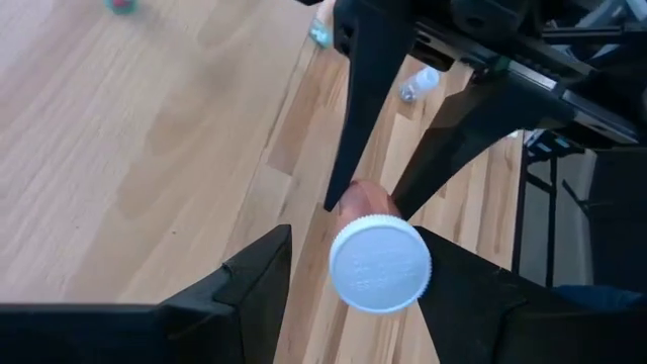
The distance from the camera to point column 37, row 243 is 19.2cm.
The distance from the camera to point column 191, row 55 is 25.1cm.
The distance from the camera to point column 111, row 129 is 21.9cm.
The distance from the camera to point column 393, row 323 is 46.4cm.
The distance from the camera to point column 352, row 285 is 8.1cm.
